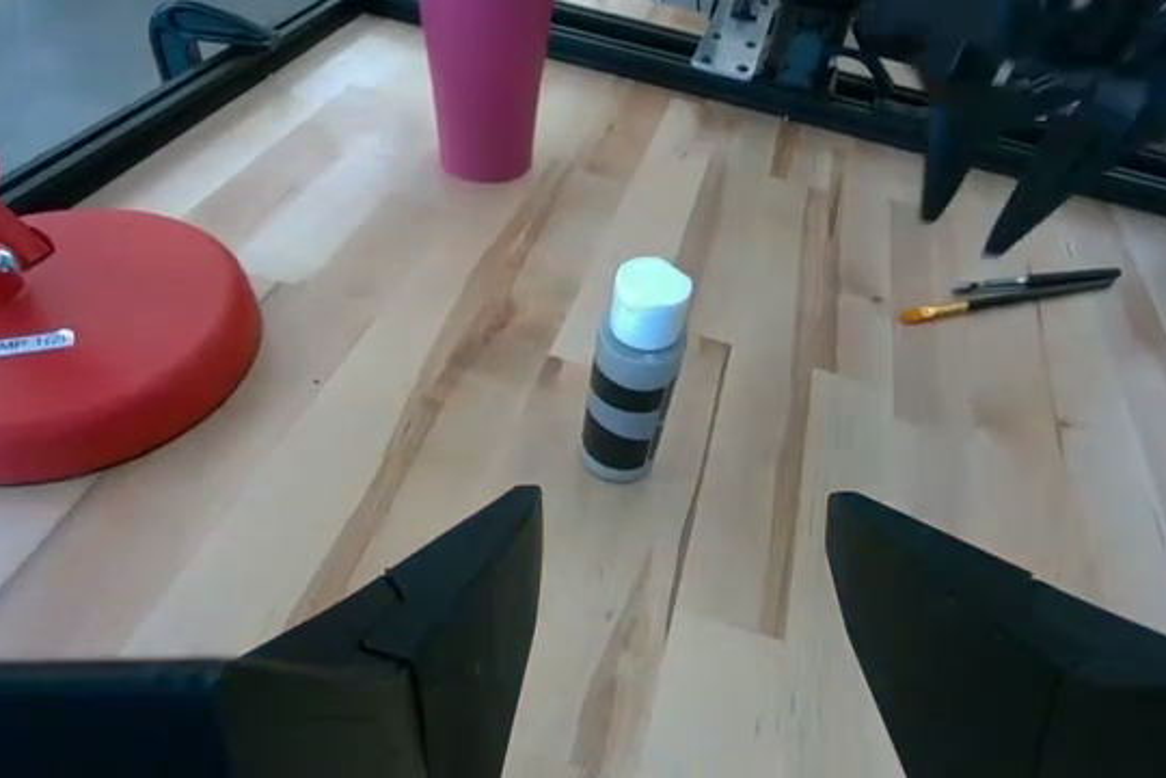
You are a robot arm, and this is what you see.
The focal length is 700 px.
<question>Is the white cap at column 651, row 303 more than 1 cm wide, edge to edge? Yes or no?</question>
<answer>Yes.</answer>
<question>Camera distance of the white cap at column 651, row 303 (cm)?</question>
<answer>23.5</answer>
